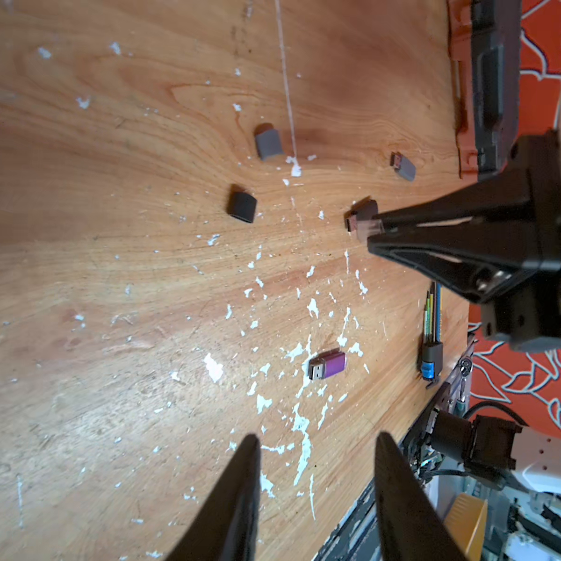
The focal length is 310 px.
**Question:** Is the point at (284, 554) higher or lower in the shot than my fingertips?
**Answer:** The point at (284, 554) is lower in the shot.

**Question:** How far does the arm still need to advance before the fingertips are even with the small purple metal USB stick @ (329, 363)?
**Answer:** 0.154 m ahead.

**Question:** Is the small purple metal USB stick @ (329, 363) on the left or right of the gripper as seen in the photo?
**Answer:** From what I can see, right.

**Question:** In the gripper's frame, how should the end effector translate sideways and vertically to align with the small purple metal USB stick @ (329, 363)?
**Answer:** Move the gripper 0.011 m to the right and 0.108 m down.

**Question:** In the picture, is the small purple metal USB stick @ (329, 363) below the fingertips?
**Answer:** No.

